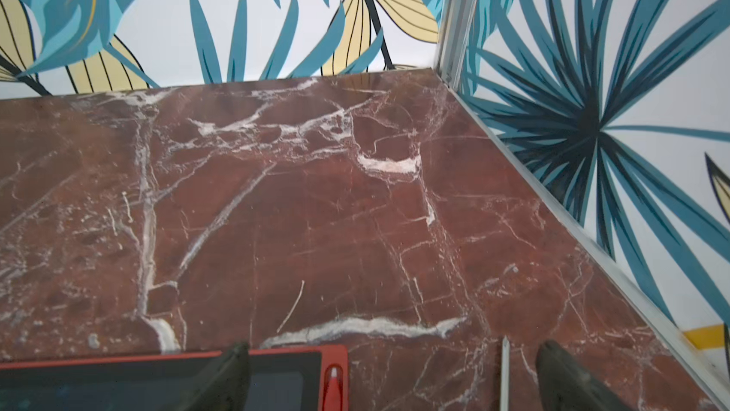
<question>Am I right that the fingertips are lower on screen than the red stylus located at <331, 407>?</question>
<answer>no</answer>
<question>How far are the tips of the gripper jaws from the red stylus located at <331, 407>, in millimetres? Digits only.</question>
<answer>88</answer>
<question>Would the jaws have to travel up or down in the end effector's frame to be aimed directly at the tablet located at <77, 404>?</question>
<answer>down</answer>
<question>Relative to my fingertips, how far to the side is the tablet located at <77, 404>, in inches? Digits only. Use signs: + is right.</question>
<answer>-6.3</answer>
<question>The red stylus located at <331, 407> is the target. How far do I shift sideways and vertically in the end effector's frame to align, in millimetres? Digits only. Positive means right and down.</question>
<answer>[-33, 78]</answer>
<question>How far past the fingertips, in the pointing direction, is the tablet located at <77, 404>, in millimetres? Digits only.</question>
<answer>22</answer>
